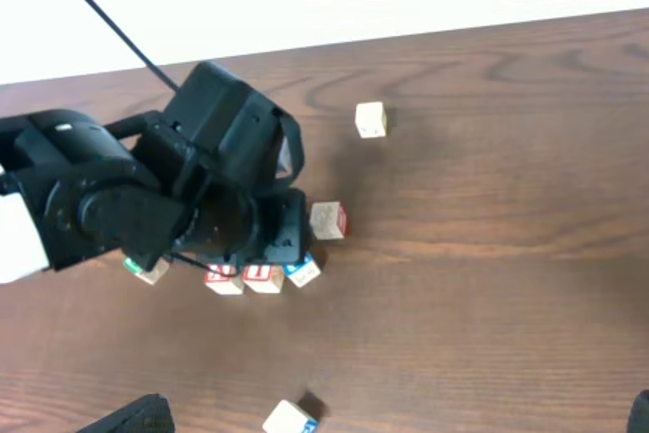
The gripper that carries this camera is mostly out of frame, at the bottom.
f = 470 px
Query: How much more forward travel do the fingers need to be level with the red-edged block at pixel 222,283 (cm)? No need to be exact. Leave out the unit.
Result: 36
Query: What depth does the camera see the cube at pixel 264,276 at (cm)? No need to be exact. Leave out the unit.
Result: 48
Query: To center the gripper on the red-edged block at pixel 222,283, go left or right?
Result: left
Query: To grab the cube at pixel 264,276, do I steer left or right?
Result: left
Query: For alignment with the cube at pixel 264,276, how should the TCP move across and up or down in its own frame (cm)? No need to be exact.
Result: left 13, then down 14
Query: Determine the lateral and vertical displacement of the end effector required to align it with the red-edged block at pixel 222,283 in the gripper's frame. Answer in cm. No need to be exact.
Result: left 18, then down 16
